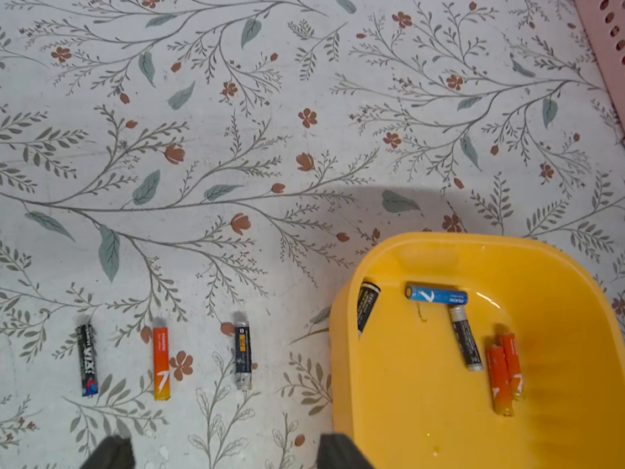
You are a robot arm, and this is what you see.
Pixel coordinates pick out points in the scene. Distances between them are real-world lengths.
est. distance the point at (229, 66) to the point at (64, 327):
23cm
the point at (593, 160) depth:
38cm
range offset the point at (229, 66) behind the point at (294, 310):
4cm
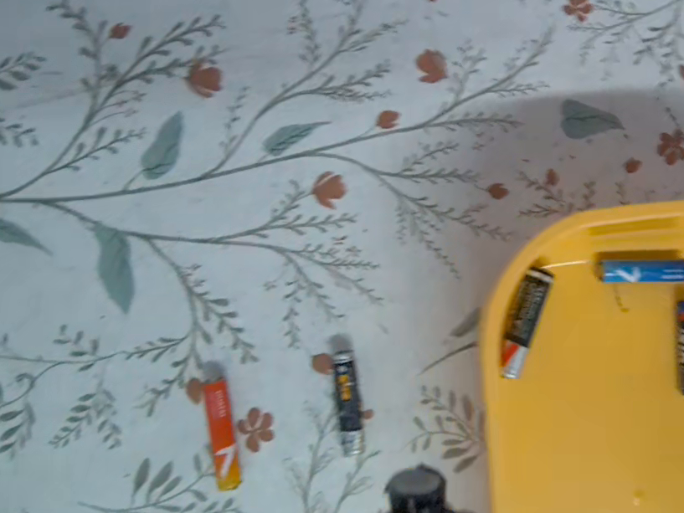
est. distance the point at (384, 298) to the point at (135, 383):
11cm
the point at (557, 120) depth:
26cm
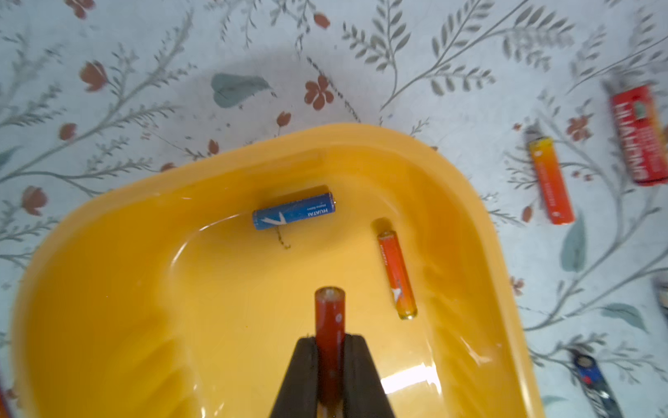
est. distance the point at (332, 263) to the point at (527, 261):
10cm
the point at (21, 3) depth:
15cm
